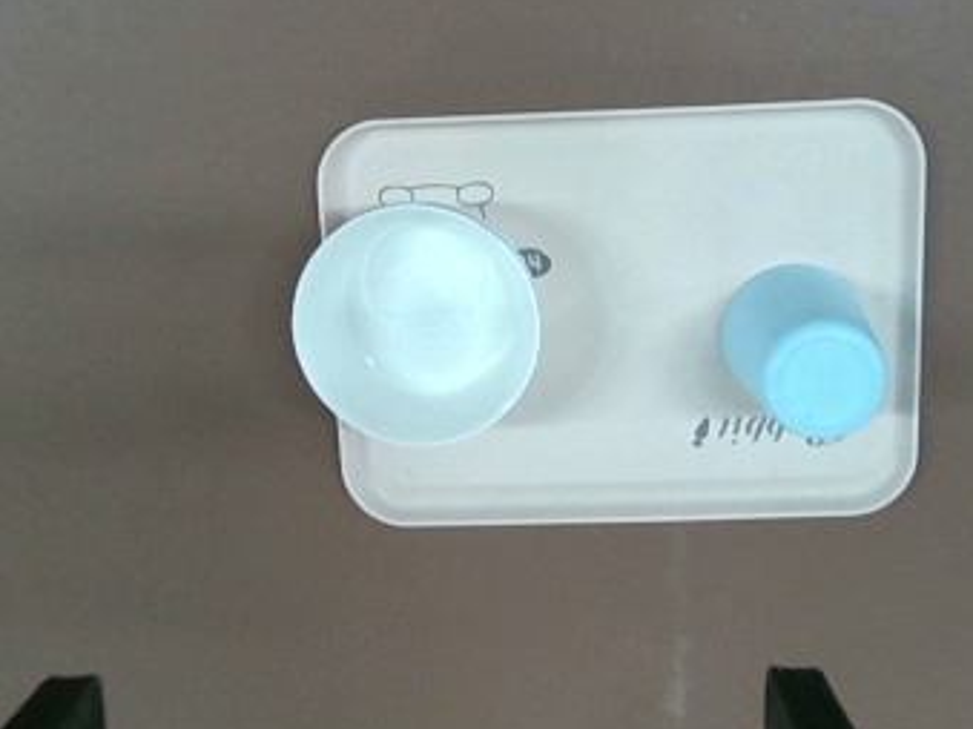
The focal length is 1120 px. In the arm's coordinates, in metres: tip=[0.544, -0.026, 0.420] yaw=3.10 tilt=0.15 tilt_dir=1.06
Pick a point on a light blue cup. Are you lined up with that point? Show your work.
Light blue cup: pixel (799, 345)
Going straight down, the gripper lands at: (548, 209)
Error right in the image ≈ 0.113 m
Error up in the image ≈ -0.044 m
Image right, in the arm's axes = (cos(yaw), sin(yaw)) = (cos(3.10), sin(3.10)) = (-0.999, 0.042)
Image up, in the arm's axes = (-sin(yaw), cos(yaw)) = (-0.042, -0.999)
Move = error right × image right + error up × image up = 0.113 × (-0.999, 0.042) + (-0.044) × (-0.042, -0.999) = (-0.111, 0.049) m
Goal = tip + move = (0.544, -0.026) + (-0.111, 0.049) = (0.433, 0.023) m
Length of the move = √((-0.111)² + 0.049²) = 0.121 m
Lined up (within 0.02 m)? 0.121 ≥ 0.02, so no
